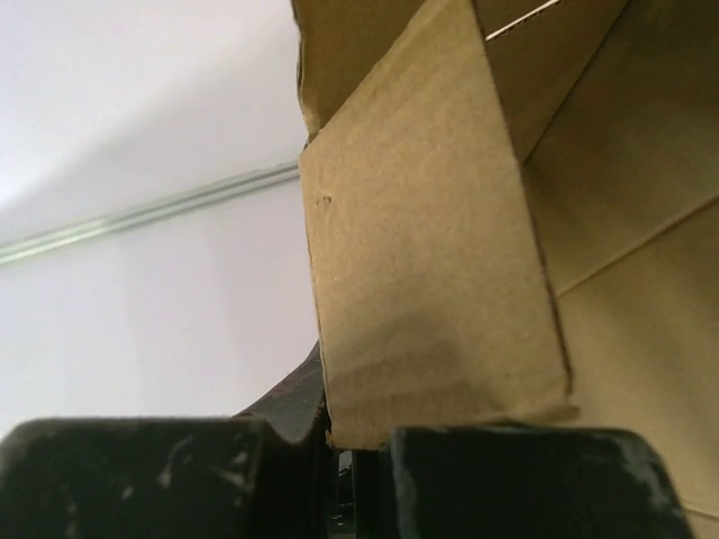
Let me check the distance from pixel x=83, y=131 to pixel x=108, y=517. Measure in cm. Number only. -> 74.4
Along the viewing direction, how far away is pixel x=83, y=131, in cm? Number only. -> 62.8
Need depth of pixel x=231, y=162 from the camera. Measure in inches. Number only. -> 32.2
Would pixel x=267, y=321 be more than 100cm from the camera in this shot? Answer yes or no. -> No
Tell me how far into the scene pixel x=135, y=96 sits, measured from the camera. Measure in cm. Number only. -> 60.4
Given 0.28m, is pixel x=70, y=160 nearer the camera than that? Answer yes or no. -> No
